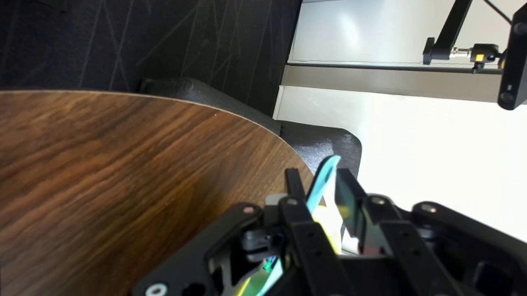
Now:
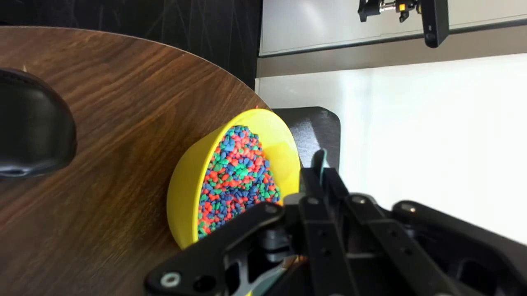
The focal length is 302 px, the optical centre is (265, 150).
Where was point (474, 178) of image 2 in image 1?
hidden
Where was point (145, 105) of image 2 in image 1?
[150, 192]
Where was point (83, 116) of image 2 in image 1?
[45, 227]
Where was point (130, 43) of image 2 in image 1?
[141, 106]
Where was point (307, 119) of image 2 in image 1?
[328, 141]
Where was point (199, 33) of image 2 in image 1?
[230, 32]
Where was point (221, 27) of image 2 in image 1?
[254, 29]
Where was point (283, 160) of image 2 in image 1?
hidden
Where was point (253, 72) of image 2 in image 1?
[278, 79]
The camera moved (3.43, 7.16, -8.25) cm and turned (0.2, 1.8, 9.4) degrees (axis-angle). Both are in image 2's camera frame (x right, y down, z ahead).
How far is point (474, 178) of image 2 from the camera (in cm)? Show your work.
Match in image 1: hidden, so can't triangulate
Depth by eye: about 159.9 cm
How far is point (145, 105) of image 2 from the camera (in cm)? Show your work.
Match in image 1: (150, 192)
Lens distortion: small
Without the rotation = (150, 192) rotated by (-0.2, -1.8, -9.4) degrees = (148, 213)
Shift in y = 213 - 105 = 108 px
Pixels from centre = 213 - 150 = 63 px
Depth = (focal length * move down - pixels from centre * move ahead) / shift = (302 * 7.16 - 63 * (-8.25)) / 108 = (2162.32 - (-519.75)) / 108 = 2682.07 / 108 = 24.8 cm
